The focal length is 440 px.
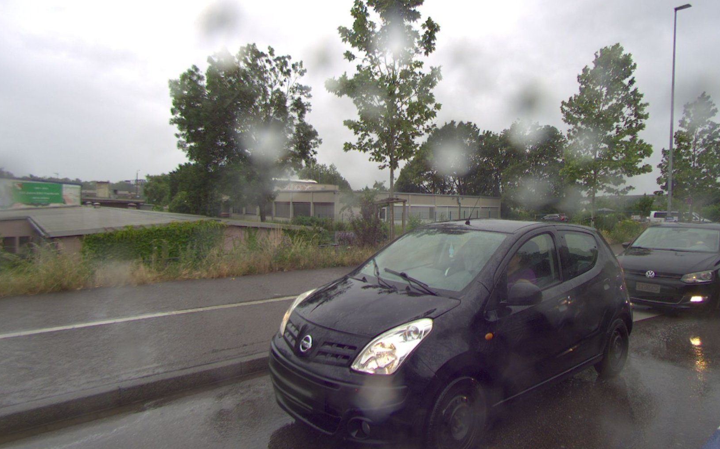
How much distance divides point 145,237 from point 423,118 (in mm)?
12251

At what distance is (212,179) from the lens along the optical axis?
108 feet

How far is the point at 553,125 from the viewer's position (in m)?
62.4

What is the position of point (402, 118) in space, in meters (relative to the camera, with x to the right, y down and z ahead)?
(1.26, -2.99, 12.70)

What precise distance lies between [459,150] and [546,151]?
14.5 meters

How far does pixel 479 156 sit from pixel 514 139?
7774 millimetres

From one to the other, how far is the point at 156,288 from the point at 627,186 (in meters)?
19.3

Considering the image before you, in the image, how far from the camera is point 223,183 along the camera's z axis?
1299 inches

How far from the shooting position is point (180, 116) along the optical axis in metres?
33.1

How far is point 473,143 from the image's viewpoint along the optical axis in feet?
230

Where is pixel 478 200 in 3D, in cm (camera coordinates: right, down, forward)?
(1704, -331, 6210)

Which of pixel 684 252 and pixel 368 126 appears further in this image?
pixel 368 126

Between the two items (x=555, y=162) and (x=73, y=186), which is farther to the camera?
(x=555, y=162)

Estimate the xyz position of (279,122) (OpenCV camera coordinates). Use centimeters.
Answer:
(-641, -791, 3533)

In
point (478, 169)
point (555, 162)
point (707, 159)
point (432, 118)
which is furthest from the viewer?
point (478, 169)

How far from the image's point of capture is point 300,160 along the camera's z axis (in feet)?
139

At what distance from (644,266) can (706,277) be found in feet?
2.66

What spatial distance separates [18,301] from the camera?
6.06 metres

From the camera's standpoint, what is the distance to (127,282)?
24.0ft

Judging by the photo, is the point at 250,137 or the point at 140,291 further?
the point at 250,137

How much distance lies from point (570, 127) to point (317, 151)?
2314cm

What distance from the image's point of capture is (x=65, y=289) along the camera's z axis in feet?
22.6

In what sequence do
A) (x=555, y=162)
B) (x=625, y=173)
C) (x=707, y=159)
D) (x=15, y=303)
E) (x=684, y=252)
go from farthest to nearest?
(x=555, y=162) > (x=707, y=159) > (x=625, y=173) > (x=684, y=252) > (x=15, y=303)
